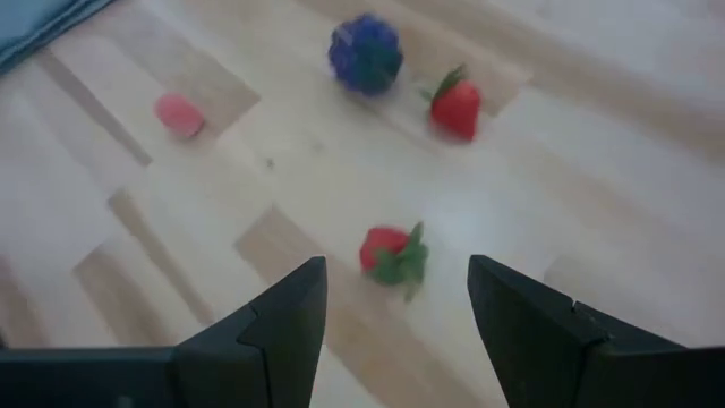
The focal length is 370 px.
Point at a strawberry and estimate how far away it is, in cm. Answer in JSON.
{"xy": [457, 98], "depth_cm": 22.2}
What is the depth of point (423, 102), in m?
0.26
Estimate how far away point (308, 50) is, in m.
0.29
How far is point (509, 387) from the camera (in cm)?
8.3
